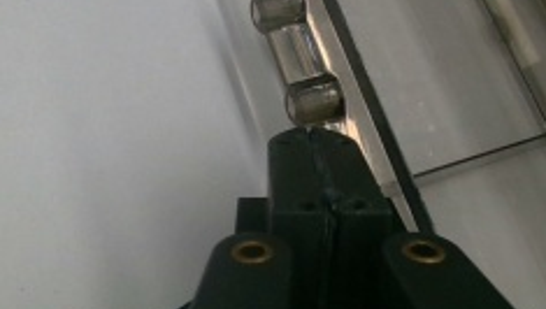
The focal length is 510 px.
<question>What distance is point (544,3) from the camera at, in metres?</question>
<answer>About 0.160 m</answer>
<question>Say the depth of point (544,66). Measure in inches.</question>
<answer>About 6.0 in</answer>
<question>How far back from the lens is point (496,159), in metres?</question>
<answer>About 0.138 m</answer>
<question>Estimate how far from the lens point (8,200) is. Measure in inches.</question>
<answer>About 4.2 in</answer>
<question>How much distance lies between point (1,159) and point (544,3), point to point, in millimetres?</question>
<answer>About 162 mm</answer>
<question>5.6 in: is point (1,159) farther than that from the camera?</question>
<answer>No</answer>
